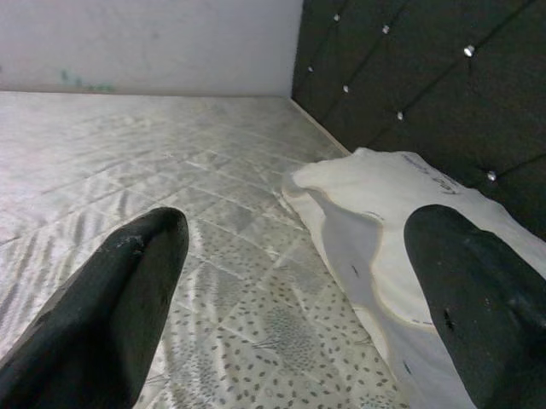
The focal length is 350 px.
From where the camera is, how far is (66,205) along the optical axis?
0.672 metres

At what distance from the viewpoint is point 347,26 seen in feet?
3.275

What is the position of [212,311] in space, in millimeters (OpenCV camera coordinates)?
(-94, 157, 510)

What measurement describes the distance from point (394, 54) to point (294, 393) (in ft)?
2.508

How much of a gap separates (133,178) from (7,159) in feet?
0.953

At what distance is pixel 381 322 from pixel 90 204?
0.577 meters

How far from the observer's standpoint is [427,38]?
73.4 cm

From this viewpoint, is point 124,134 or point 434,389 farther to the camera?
point 124,134

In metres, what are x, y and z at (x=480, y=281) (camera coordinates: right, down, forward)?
(0.040, 0.015, 0.067)

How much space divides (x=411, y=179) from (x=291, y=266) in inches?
10.05

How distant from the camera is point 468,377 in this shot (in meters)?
0.074

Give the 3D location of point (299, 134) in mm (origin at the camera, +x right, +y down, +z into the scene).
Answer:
(78, -228, 1120)

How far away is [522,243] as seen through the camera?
0.463m

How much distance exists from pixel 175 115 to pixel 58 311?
115.3 centimetres

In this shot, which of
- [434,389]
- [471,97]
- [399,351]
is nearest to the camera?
[434,389]

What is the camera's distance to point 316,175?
67.3 centimetres

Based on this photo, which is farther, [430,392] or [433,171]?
[433,171]

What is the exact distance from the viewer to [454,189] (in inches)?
22.26

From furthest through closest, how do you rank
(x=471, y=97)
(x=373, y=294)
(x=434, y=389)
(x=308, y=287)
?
(x=471, y=97), (x=308, y=287), (x=373, y=294), (x=434, y=389)

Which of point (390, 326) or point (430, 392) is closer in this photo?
point (430, 392)

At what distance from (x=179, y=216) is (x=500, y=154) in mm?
670

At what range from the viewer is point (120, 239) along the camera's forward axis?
0.242 feet

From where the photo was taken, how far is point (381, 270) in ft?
1.507
